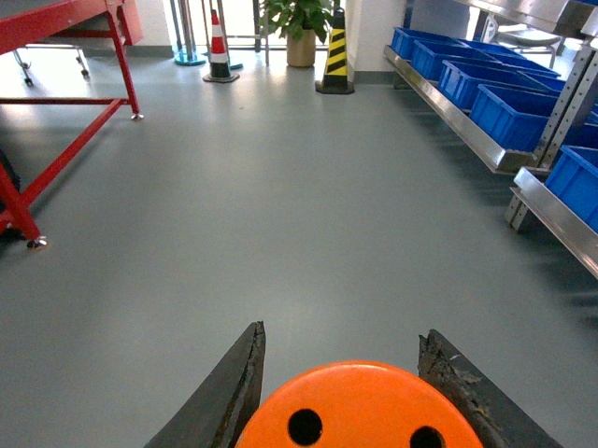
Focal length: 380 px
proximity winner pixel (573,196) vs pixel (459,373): Pixel (459,373).
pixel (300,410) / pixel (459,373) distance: 1.5 in.
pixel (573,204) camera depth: 50.9 in.
